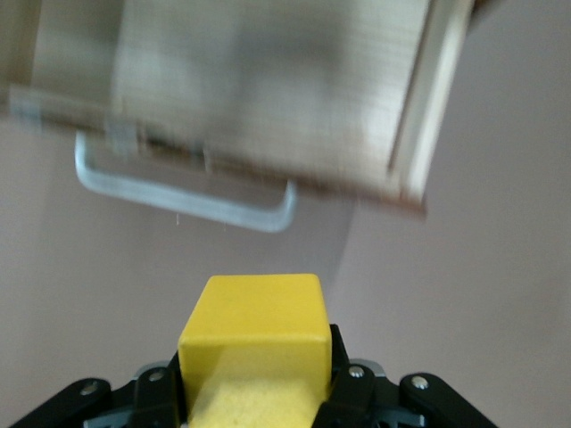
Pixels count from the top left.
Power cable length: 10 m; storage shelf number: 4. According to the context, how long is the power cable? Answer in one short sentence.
The power cable is 10 m long.
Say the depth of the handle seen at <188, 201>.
243 mm
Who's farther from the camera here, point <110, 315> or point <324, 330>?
point <110, 315>
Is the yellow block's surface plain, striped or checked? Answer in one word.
Plain
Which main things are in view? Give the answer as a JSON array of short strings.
["yellow block", "black gripper jaws", "screws", "wooden box-like object", "pale handle"]
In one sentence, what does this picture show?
A yellow block sits between the black jaws of a gripper, below a blurry wooden box-like object with a pale curved handle, against a plain greyish background.
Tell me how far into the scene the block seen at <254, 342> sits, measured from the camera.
108 mm
